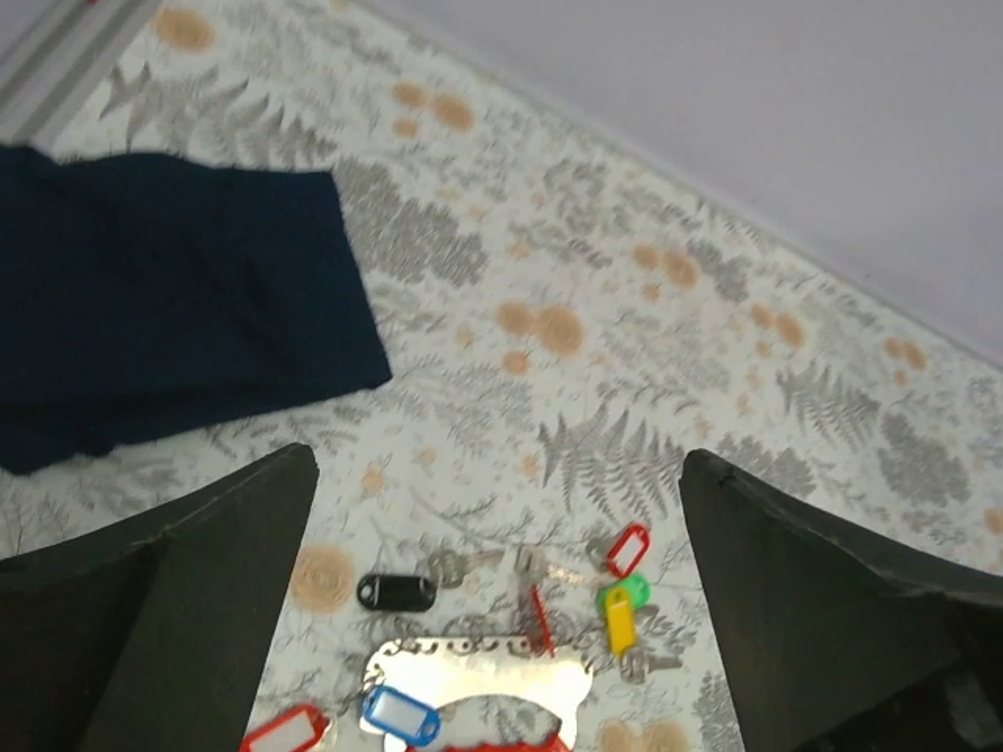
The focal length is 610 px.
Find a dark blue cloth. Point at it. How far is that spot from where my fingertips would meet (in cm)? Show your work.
Where the fingertips would meet: at (489, 460), depth: about 14.9 cm
Dark blue cloth: at (174, 300), depth: about 34.5 cm
Forward = object depth - fingertip depth = 34.5 - 14.9 = 19.6 cm
Right of the fingertips: about -18.5 cm
Down from the fingertips: about -6.7 cm
Straight-line distance = sqrt(forward^2 + right^2 + down^2) = sqrt(19.6^2 + (-18.5)^2 + (-6.7)^2) = 27.8 cm
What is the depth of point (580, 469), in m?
0.462
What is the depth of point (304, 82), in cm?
47.9
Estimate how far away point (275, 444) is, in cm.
37.2
